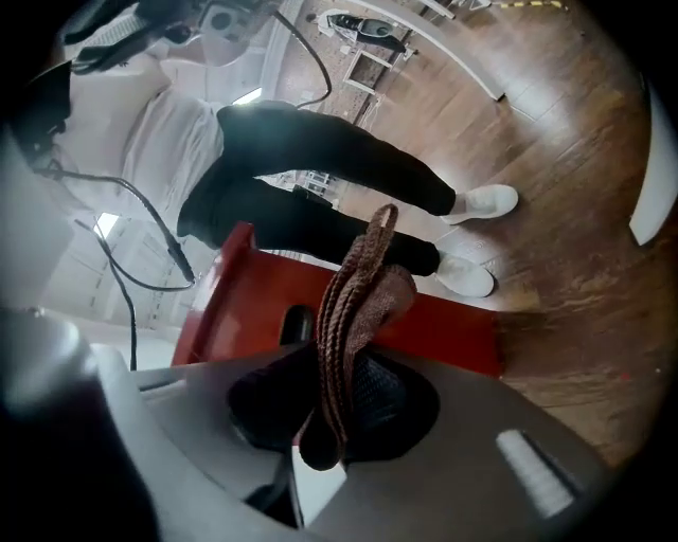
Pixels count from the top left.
How far is point (463,237) from me, looking through this camera (centimetres)? Answer in a sentence.
Answer: The camera sees point (463,237) at a depth of 43.0 cm.
If you measured straight from the brown cloth near (355,291) to point (441,226) with a ruler, what would you get (centimetres)? Answer in a sentence.
Answer: The Euclidean distance from the brown cloth near (355,291) to point (441,226) measures 58.9 cm.
Estimate the true distance between point (443,244) and point (325,378). In centimetres, please. Answer in a sentence.
Answer: Measured point to point, point (443,244) and point (325,378) are 57.7 cm apart.
Tell me if point (441,226) is farther away than the brown cloth near (355,291). Answer yes or no.
Answer: Yes.
What's the z-distance of point (443,244) from the camera (centimetres)? Answer in a sentence.
Answer: In camera coordinates, point (443,244) has a depth of 50.3 cm.
